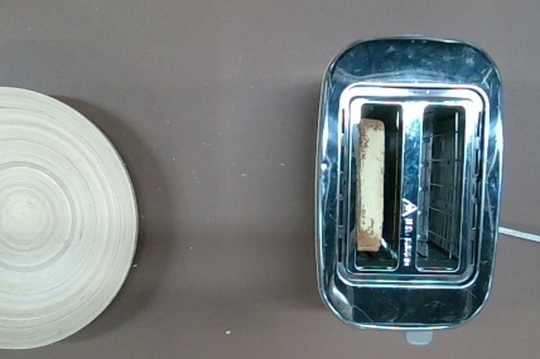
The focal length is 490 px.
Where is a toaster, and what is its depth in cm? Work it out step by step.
Position in the image: (413, 198)
Edges: (404, 329), (413, 37)
Size in pixels = √((413 - 404)² + (329 - 37)²) = 292 px
Actual size ≈ 24.6 cm
Depth = focal length × actual size / size in pixels = 490 × 24.6 / 292 = 41.3 cm
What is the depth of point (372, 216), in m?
0.368
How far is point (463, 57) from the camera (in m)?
0.396
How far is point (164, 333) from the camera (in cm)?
60.8
